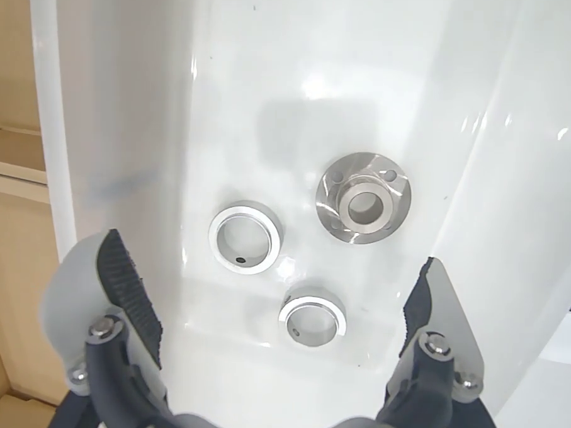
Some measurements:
- depth at the metal flanged hub at pixel (364, 192): 165 millimetres.
- width (the metal flanged hub at pixel (364, 192)): 55 millimetres.
